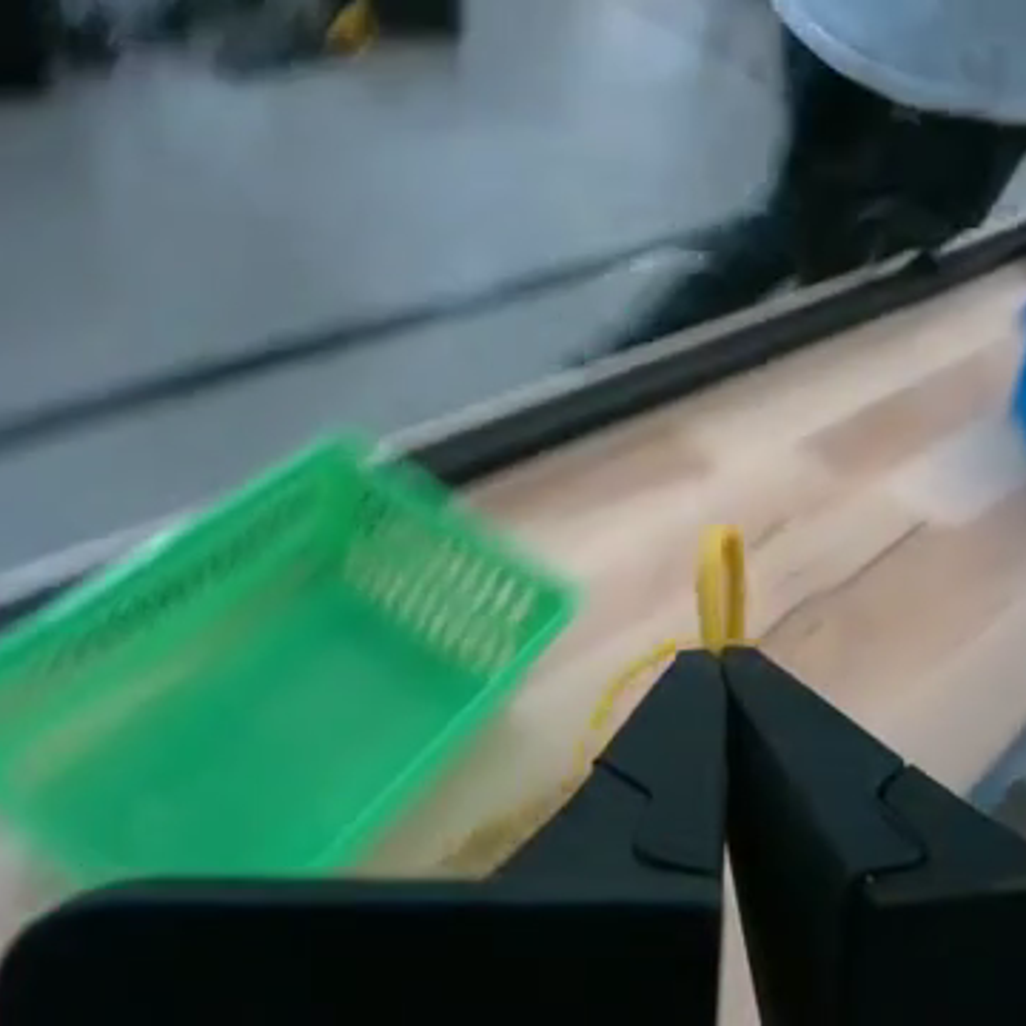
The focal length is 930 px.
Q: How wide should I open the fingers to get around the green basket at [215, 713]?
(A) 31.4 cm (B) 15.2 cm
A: (B) 15.2 cm
